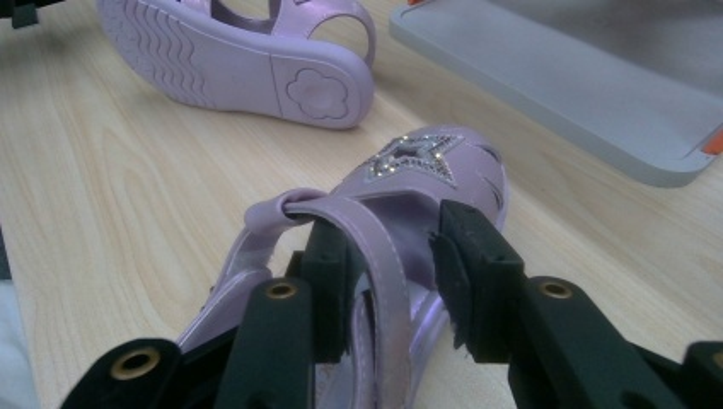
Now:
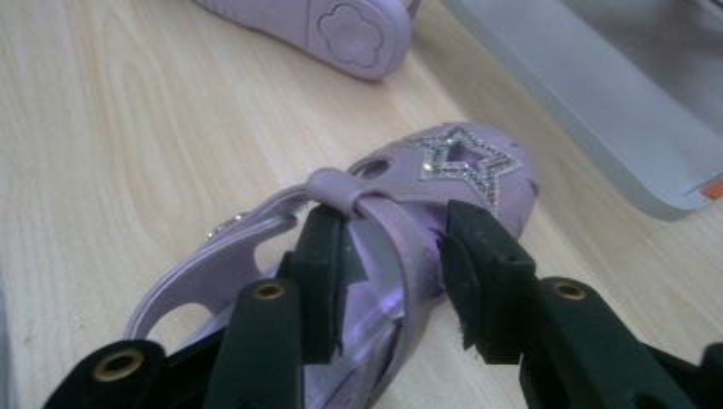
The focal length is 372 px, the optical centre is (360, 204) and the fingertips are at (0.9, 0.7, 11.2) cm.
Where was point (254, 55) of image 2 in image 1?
[238, 134]
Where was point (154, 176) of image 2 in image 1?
[163, 266]
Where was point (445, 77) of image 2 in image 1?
[418, 107]
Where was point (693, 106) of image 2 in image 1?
[670, 71]
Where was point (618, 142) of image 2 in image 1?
[600, 124]
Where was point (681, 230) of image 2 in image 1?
[695, 194]
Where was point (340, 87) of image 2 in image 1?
[320, 142]
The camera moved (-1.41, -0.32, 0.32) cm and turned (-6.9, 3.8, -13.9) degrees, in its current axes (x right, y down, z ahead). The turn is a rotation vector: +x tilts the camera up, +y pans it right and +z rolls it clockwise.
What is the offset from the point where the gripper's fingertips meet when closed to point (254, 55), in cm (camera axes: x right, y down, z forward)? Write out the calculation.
Match in image 1: (238, 134)
Lens distortion: small
Without the rotation = (238, 134) rotated by (6.9, -3.8, 13.9) degrees = (233, 52)
Shift in x = 233 - 254 = -21 px
Pixels from centre = 233 - 360 = -127 px
Depth = (focal length × move right - pixels from centre × move ahead) / shift = (372 × (-1.41) - (-127) × 0.32) / (-21) = (-524.52 - (-40.64)) / (-21) = -483.88 / (-21) = 23.0 cm
Right of the camera = (x - centre x) × depth / focal length = (254 - 360) × 23.0 / 372 = -6.6 cm
Down from the camera = (y - centre y) × depth / focal length = (55 - 204) × 23.0 / 372 = -9.2 cm
From the fingertips = (right, down, depth) - fingertips = (-6.6, -9.2, 23.0) - (0.9, 0.7, 11.2) = (-7.5, -9.9, 11.8) cm
Would closing now pinch that exact spot? no
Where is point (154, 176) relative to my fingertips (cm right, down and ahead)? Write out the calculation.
Match in image 1: (163, 266)
Lens distortion: small
Without the rotation = (163, 266) rotated by (6.9, -3.8, 13.9) degrees = (127, 169)
Shift in x = 127 - 154 = -27 px
Pixels from centre = 127 - 360 = -233 px
Depth = (focal length × move right - pixels from centre × move ahead) / shift = (372 × (-1.41) - (-233) × 0.32) / (-27) = (-524.52 - (-74.56)) / (-27) = -449.96 / (-27) = 16.7 cm
Right of the camera = (x - centre x) × depth / focal length = (154 - 360) × 16.7 / 372 = -9.2 cm
Down from the camera = (y - centre y) × depth / focal length = (176 - 204) × 16.7 / 372 = -1.3 cm
From the fingertips = (right, down, depth) - fingertips = (-9.2, -1.3, 16.7) - (0.9, 0.7, 11.2) = (-10.1, -2.0, 5.5) cm
Would closing now pinch that exact spot? no
